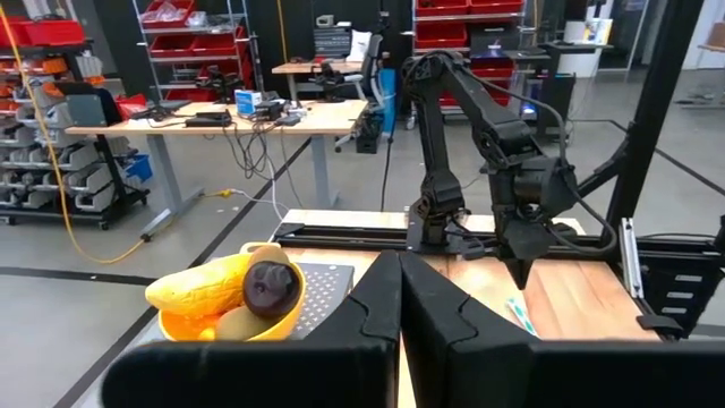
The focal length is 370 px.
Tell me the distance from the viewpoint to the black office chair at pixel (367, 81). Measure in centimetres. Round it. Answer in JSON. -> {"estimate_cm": 362}
